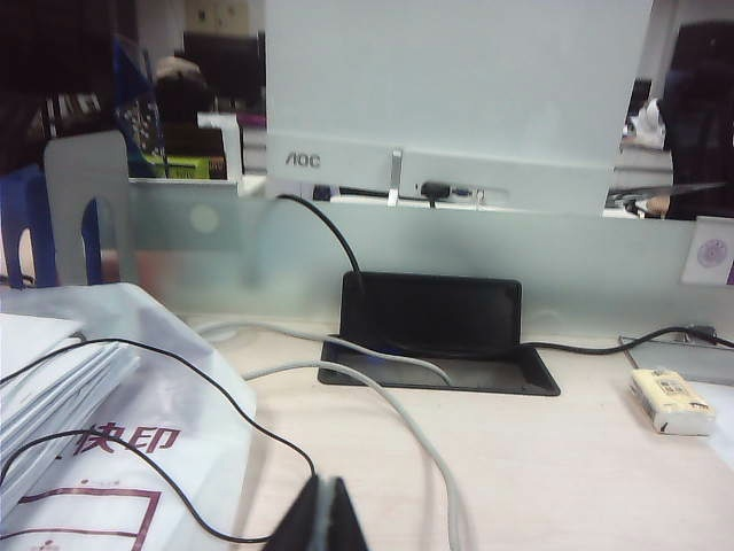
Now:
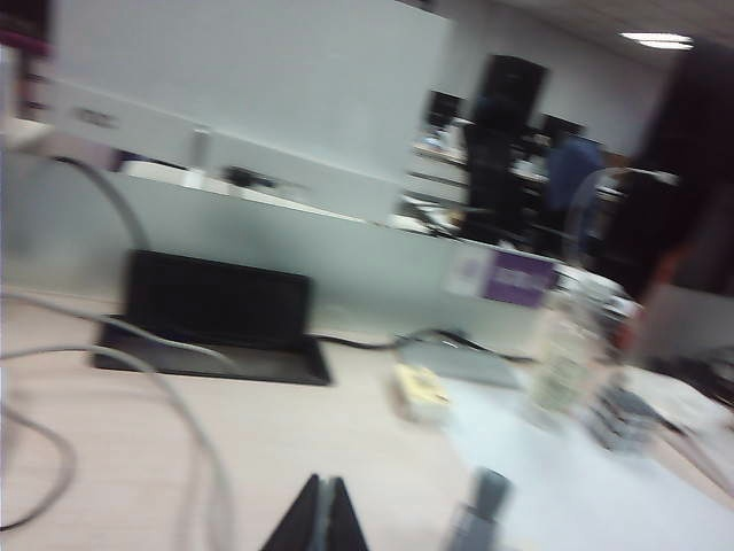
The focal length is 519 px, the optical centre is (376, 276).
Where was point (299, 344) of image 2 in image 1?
[514, 353]
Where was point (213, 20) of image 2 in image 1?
[395, 43]
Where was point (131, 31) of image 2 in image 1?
[324, 74]
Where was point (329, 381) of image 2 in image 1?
[554, 390]
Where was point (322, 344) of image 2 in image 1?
[541, 352]
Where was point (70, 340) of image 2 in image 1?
[301, 359]
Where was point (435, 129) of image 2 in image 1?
[630, 115]
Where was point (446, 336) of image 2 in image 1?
[690, 335]
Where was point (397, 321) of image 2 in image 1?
[622, 321]
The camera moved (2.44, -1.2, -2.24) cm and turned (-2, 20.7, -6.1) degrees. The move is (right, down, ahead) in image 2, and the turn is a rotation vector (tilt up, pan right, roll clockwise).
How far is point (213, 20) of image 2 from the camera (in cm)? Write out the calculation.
In image 1: (395, 43)
Lens distortion: small
With the camera's turn undone = (395, 43) rotated by (2, -20.7, 6.1) degrees = (229, 3)
Shift in y = 3 - 20 = -17 px
Pixels from centre = 3 - 276 = -273 px
Depth = (focal length · move down - pixels from centre · move ahead) / shift = (519 · (-1.2) - (-273) · (-2.24)) / (-17) = (-622.8 - 611.52) / (-17) = -1234.32 / (-17) = 72.6 cm
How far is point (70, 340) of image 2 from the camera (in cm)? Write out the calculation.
In image 1: (301, 359)
Lens distortion: small
With the camera's turn undone = (301, 359) rotated by (2, -20.7, 6.1) degrees = (81, 330)
Shift in x = 81 - 70 = 11 px
Pixels from centre = 81 - 376 = -295 px
Depth = (focal length · move right - pixels from centre · move ahead) / shift = (519 · 2.44 - (-295) · (-2.24)) / 11 = (1266.36 - 660.8) / 11 = 605.56 / 11 = 55.1 cm
